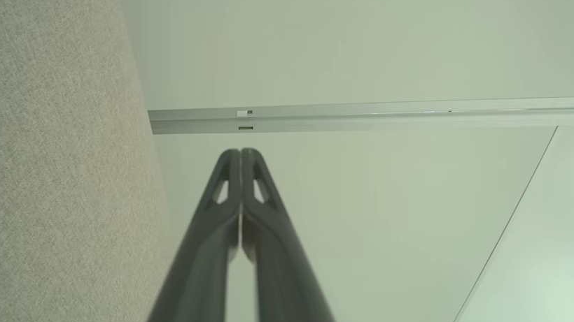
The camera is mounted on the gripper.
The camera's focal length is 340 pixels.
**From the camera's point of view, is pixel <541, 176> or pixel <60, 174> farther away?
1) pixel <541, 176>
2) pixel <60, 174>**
1)

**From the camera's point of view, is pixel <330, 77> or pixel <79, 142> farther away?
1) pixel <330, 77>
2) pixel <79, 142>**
1)

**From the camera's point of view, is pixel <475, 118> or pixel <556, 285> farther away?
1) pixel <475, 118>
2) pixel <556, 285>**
2)

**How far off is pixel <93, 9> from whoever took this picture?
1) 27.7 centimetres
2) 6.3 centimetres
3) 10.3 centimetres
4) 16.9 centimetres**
1)

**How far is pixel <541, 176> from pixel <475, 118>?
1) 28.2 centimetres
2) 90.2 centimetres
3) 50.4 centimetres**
1)

